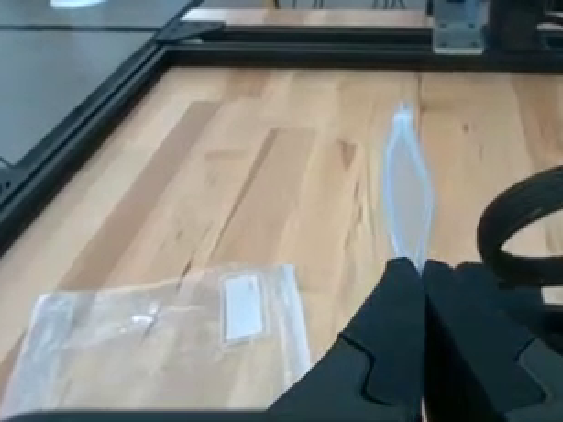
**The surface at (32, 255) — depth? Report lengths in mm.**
423 mm.

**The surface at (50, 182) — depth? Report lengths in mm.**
480 mm.

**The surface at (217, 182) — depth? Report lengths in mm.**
471 mm.

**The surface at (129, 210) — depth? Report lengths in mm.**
454 mm.

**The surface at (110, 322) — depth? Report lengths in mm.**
365 mm.

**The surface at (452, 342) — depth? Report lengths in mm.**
74 mm.

